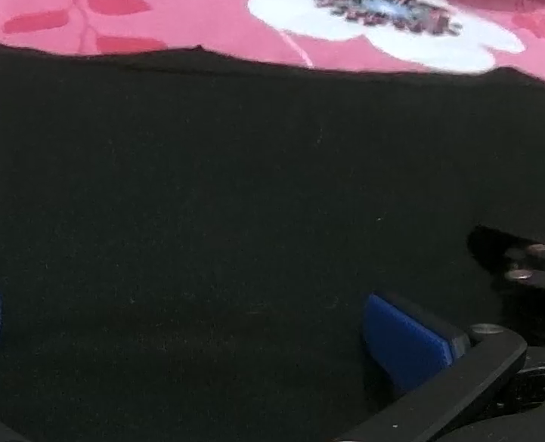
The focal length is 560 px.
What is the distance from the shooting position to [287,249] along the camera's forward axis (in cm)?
18.5

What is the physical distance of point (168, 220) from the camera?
0.608 ft

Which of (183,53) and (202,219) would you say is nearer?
(202,219)

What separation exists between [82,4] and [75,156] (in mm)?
214

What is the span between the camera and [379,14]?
43.1cm

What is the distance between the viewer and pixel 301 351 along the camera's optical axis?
0.489 ft

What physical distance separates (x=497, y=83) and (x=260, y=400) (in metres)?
0.268

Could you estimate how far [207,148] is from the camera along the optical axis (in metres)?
0.225

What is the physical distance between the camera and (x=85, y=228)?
6.82 inches

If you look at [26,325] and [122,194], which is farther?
[122,194]

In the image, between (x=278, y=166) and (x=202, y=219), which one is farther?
(x=278, y=166)

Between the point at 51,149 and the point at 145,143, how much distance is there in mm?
38

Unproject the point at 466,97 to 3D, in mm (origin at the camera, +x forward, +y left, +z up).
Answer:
(302, -110, 66)

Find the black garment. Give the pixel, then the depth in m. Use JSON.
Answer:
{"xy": [180, 192], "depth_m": 0.199}

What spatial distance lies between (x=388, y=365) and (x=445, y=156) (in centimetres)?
14.2

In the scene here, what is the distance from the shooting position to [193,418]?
5.01 inches

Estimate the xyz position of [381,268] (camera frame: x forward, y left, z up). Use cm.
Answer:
(18.6, -3.6, -1.6)

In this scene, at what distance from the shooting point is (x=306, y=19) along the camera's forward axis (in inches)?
15.67
